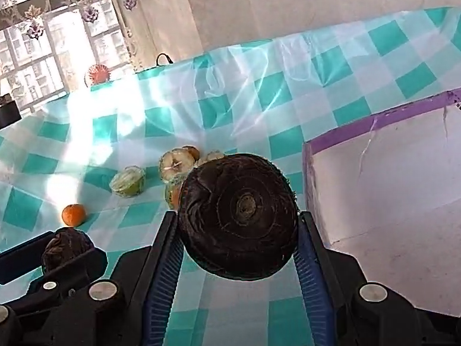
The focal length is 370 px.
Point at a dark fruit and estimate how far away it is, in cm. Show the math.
Location: (236, 201)
Edges: (237, 154), (237, 279)
Size in the image = 279 - 154 = 125 px
Real size ≈ 4.0 cm
Depth = focal length × real size / size in the image = 370 × 4.0 / 125 = 11.8 cm
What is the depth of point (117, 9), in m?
1.422
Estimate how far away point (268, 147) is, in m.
0.587
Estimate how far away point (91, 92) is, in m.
0.691
